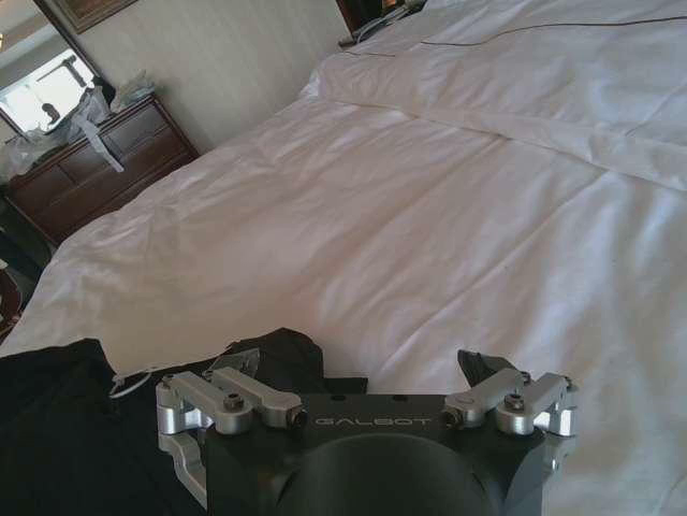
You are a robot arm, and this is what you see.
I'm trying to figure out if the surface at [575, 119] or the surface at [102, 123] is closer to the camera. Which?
the surface at [575, 119]
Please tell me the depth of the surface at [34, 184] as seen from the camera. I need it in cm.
267.4 cm
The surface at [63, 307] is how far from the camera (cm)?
95.4 cm
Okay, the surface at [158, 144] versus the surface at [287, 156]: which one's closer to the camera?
the surface at [287, 156]
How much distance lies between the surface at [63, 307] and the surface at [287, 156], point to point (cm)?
62.9 cm
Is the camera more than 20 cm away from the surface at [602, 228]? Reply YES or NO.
YES
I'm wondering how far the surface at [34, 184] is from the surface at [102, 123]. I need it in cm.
58.4 cm
